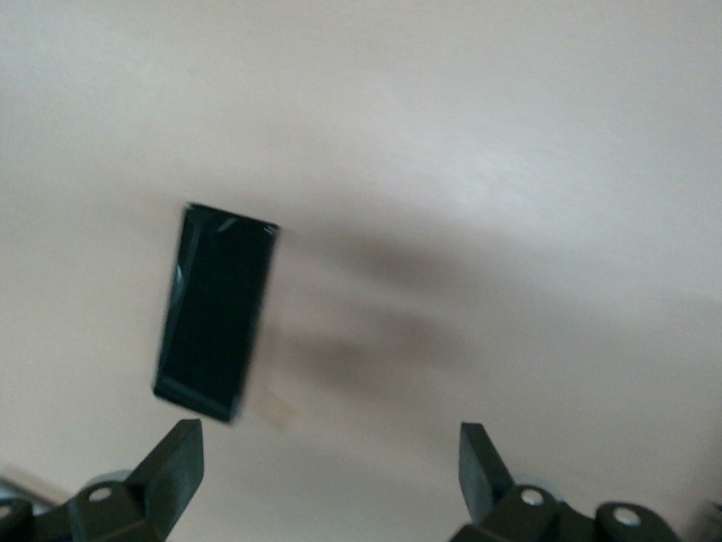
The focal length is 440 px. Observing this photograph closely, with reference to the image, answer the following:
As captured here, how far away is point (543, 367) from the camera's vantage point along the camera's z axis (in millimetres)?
298

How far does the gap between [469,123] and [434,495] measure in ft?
0.879

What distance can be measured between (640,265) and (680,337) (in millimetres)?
54

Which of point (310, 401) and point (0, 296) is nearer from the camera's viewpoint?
point (310, 401)

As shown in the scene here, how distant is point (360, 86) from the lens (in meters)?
0.290

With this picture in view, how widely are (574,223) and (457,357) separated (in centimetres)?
11.8

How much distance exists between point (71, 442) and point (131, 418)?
67mm

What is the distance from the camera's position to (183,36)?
1.001ft

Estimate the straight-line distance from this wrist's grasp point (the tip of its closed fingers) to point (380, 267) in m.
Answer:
0.158

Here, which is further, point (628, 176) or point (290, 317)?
point (290, 317)

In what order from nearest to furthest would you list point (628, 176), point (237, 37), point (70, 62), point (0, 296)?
point (628, 176) < point (237, 37) < point (70, 62) < point (0, 296)

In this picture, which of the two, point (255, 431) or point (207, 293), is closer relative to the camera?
point (207, 293)

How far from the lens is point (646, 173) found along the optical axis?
0.269 m

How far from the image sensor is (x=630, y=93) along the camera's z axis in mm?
264

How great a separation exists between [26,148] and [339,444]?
0.337m

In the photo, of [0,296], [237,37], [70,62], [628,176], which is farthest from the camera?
[0,296]

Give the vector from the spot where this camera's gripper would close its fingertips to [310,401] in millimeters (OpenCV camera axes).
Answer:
(-30, 38, 168)

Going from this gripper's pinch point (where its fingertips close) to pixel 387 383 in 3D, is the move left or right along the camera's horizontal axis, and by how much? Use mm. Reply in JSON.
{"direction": "right", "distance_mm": 28}

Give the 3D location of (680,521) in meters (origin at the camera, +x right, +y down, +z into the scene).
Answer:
(0.218, 0.171, 0.298)

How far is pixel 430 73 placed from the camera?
0.281 metres

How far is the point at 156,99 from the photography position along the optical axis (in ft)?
1.036

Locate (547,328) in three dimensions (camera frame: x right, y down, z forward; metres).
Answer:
(0.124, 0.037, 0.294)

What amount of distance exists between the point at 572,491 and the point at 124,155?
1.346 ft

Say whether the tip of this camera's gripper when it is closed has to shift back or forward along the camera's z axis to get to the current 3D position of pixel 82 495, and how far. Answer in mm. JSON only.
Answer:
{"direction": "back", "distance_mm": 58}

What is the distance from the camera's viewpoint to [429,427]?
0.319m

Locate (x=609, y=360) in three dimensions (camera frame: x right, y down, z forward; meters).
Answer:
(0.164, 0.059, 0.290)

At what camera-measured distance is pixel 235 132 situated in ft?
1.015
